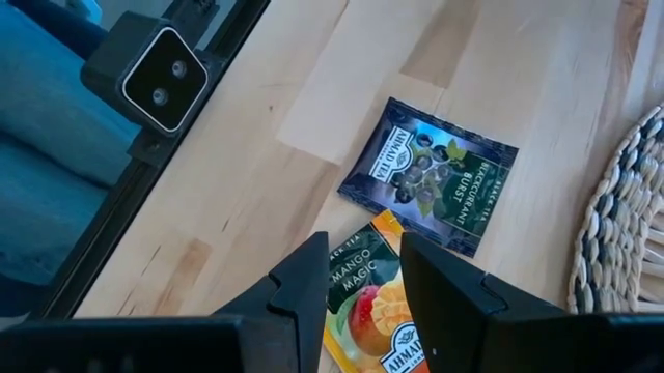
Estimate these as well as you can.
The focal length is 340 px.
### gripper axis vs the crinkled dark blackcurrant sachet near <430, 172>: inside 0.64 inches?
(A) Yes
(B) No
B

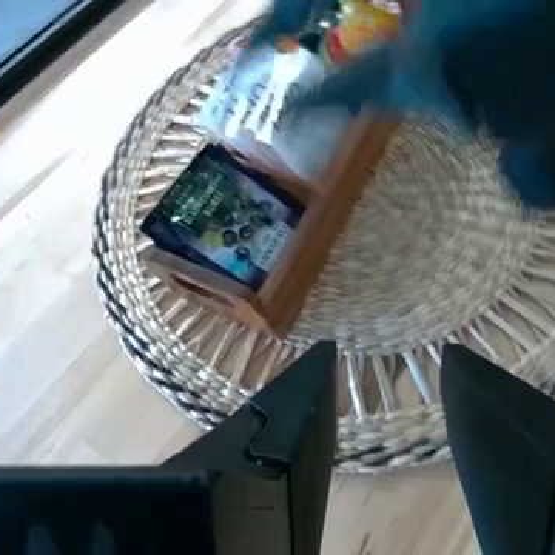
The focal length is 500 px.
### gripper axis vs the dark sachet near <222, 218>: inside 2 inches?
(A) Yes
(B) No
B

